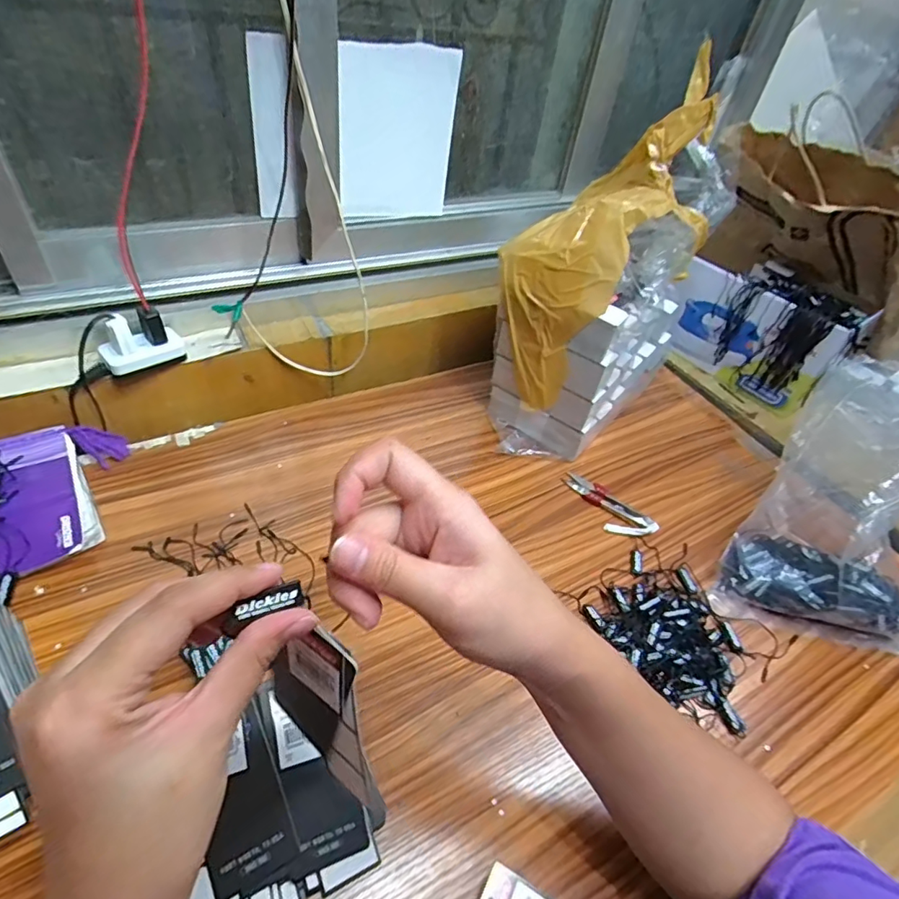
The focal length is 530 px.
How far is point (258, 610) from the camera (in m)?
0.20
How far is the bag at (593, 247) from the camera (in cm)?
54.4
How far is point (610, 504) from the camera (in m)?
0.55
